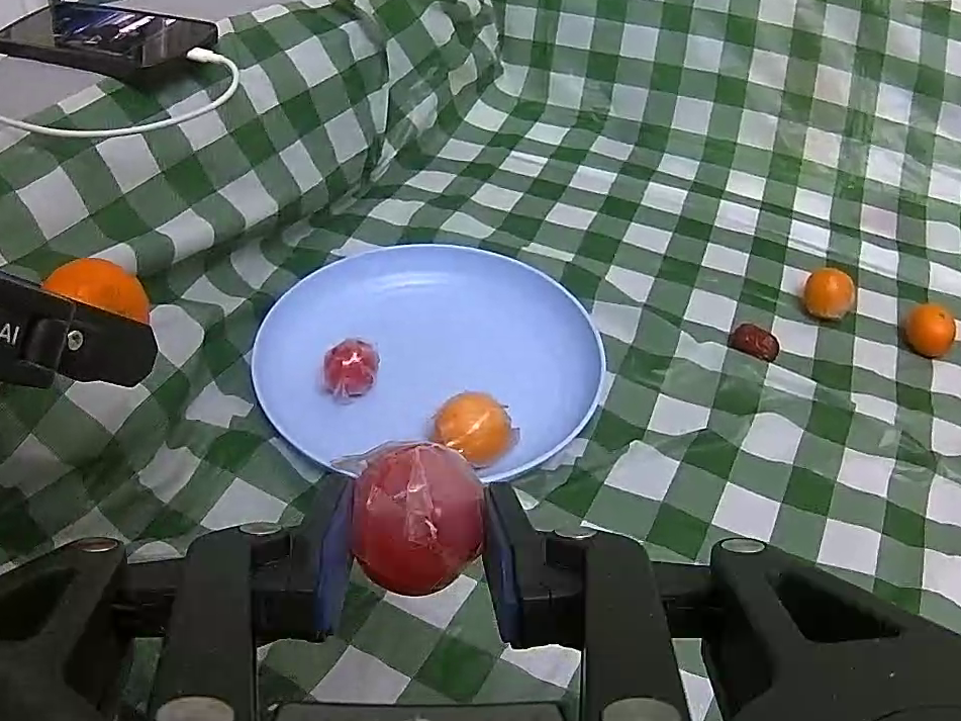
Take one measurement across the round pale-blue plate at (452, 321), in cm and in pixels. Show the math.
True span ≈ 20.0 cm
Edges: (253, 350), (604, 371)
Span in the image = √((604 - 253)² + (371 - 350)²) = 352 px
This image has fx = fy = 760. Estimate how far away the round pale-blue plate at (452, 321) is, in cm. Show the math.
Depth = focal length · true span / span in the image = 760 · 20.0 / 352 = 43.2 cm
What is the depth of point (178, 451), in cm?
37.4
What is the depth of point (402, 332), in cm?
46.5
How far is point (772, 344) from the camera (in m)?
0.44
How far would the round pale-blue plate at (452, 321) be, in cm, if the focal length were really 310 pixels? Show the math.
Depth = focal length · true span / span in the image = 310 · 20.0 / 352 = 17.6 cm
